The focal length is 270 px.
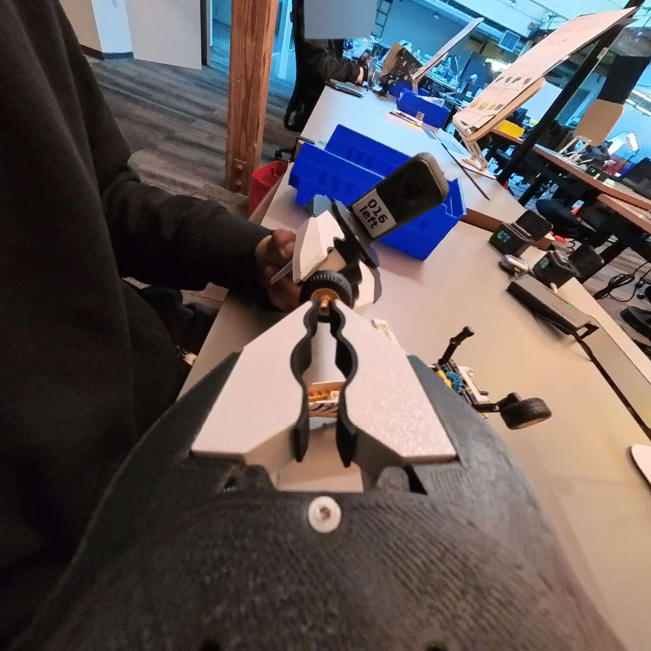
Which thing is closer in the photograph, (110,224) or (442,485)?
(442,485)

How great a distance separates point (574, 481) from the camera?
0.940 ft

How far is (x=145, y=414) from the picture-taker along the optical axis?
209 mm

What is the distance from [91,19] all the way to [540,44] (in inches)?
154.98

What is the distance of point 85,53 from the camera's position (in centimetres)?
283.5

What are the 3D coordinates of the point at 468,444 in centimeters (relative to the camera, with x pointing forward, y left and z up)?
(6.6, -3.5, -2.9)

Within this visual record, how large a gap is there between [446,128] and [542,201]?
1.154 meters

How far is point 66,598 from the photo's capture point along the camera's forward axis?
0.043 metres

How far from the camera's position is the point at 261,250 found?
278 millimetres

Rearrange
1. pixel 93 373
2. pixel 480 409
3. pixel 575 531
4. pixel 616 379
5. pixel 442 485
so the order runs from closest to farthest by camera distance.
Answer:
pixel 442 485
pixel 93 373
pixel 480 409
pixel 575 531
pixel 616 379

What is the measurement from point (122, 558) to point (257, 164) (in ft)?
6.944

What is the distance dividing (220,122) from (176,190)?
153.3 cm

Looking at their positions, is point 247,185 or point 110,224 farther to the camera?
point 247,185

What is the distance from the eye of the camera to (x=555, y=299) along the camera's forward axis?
0.501 m

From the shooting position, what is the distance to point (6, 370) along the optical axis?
143mm

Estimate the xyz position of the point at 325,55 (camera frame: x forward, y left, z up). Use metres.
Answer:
(1.631, -0.001, 1.611)

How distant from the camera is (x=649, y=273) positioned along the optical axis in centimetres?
323.2
